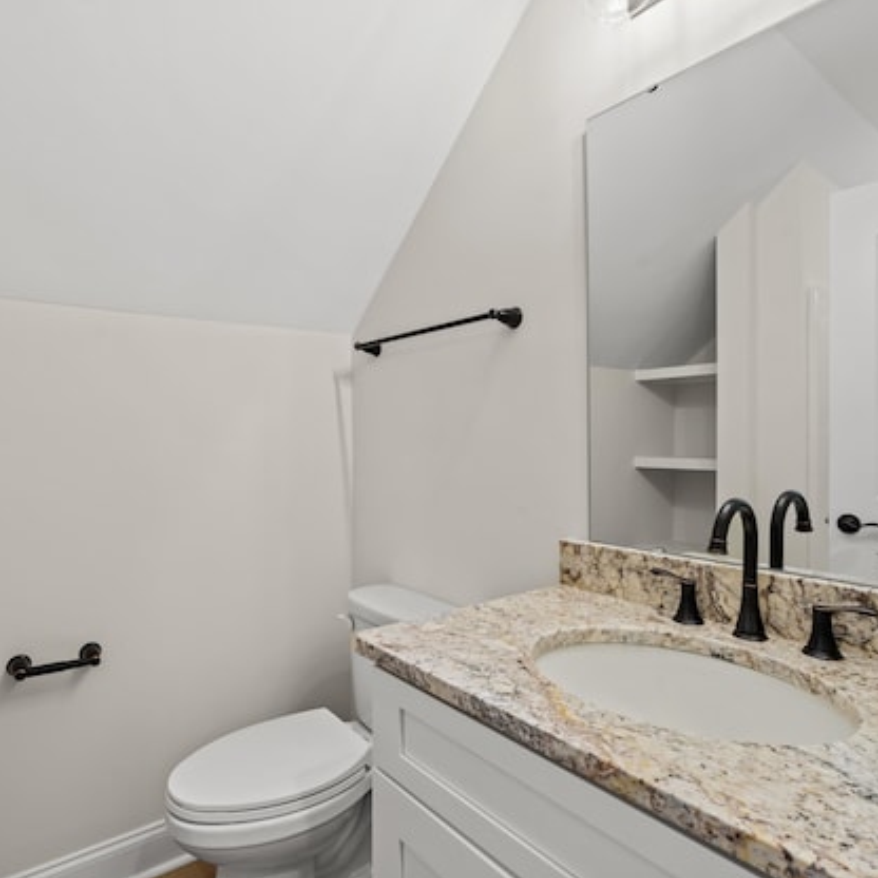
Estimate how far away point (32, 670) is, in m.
1.44
